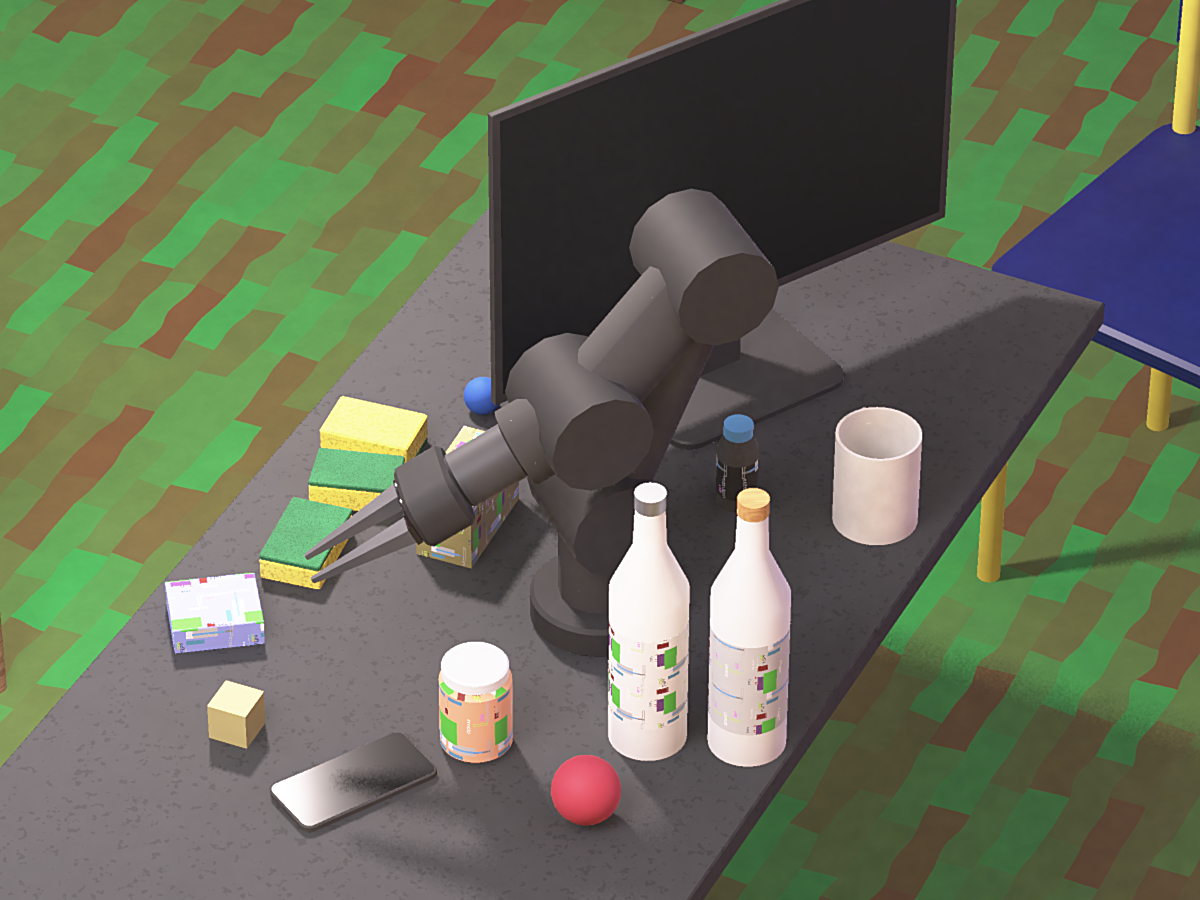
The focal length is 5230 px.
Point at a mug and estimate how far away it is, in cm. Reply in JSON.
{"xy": [876, 475], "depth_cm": 523.7}
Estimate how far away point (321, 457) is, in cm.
534.9
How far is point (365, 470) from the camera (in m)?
5.332
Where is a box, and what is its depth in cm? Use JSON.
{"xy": [214, 613], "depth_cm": 516.0}
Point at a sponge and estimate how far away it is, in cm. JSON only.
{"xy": [374, 429], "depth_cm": 538.2}
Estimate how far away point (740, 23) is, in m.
5.233
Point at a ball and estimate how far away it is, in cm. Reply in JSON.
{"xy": [479, 396], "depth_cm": 543.2}
